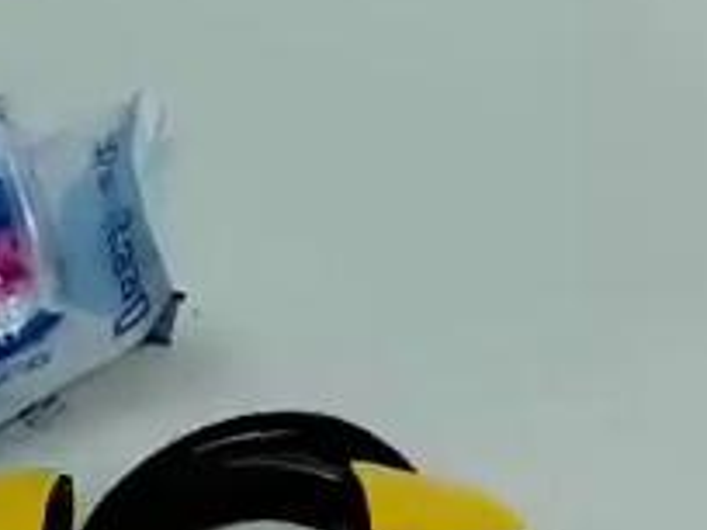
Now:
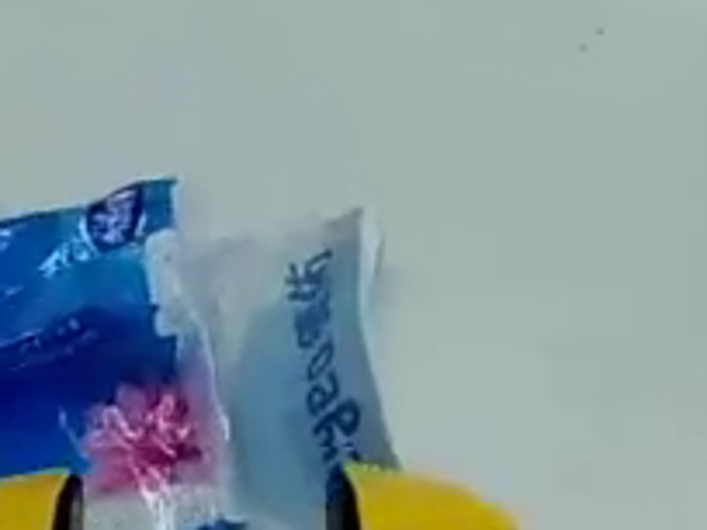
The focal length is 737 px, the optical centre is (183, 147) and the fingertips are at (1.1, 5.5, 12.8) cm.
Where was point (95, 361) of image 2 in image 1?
out of view
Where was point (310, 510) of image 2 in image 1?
[108, 305]
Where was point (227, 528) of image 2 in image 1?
[47, 320]
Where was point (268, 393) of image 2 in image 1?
[80, 231]
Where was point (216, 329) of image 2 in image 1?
[38, 190]
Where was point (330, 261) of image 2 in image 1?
[123, 135]
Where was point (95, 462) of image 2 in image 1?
out of view
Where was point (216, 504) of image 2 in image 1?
[39, 304]
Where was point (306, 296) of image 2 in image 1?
[106, 161]
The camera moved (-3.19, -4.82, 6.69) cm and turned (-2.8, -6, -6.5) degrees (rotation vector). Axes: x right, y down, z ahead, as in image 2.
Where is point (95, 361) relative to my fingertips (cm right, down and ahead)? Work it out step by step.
Same point in image 1: out of view, so can't triangulate
Depth: about 16.6 cm
Right of the camera: about -2.1 cm
Down from the camera: about 5.0 cm
Offset = (right, down, depth) - fingertips = (-2.1, 5.0, 16.6) - (1.1, 5.5, 12.8) = (-3.2, -0.5, 3.8) cm
If I closed now, would that point be between the fingertips? no
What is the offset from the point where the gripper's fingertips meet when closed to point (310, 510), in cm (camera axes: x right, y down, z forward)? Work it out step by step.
Same point in image 1: (108, 305)
Lens distortion: too large to triangulate
Depth: about 14.6 cm
Right of the camera: about 2.8 cm
Down from the camera: about 8.0 cm
Offset = (right, down, depth) - fingertips = (2.8, 8.0, 14.6) - (1.1, 5.5, 12.8) = (1.7, 2.5, 1.8) cm
If I closed now, would that point be between the fingertips? no
